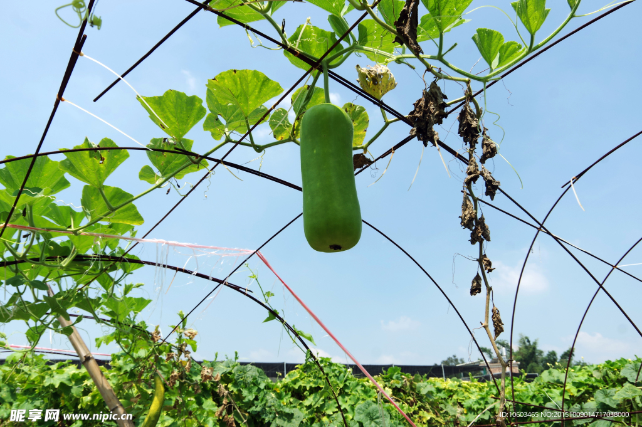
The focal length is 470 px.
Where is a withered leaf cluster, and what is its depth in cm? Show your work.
Position in the image: (428, 115)
Endpoints: (424, 145), (435, 83)
Size in the image = √((435 - 424)² + (145 - 83)²) = 63 px
True size ≈ 13.6 cm
Distance = focal length × true size / size in the image = 470 × 13.6 / 63 = 101.5 cm
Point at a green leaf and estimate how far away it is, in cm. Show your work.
Position in the image: (240, 91)
Endpoints: (207, 96), (281, 86)
Size in the image = √((281 - 207)² + (96 - 86)²) = 75 px
True size ≈ 18.2 cm
Distance = focal length × true size / size in the image = 470 × 18.2 / 75 = 114.1 cm
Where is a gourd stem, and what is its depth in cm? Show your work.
Position in the image: (326, 82)
Endpoints: (324, 61), (328, 103)
Size in the image = √((328 - 324)² + (103 - 61)²) = 42 px
True size ≈ 8.8 cm
Distance = focal length × true size / size in the image = 470 × 8.8 / 42 = 98.5 cm
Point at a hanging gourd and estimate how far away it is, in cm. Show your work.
Position in the image: (328, 180)
Endpoints: (326, 86), (333, 251)
Size in the image = √((333 - 326)² + (251 - 86)²) = 165 px
True size ≈ 31.8 cm
Distance = focal length × true size / size in the image = 470 × 31.8 / 165 = 90.6 cm
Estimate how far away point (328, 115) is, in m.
0.952
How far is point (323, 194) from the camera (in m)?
0.887
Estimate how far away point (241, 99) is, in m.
1.183
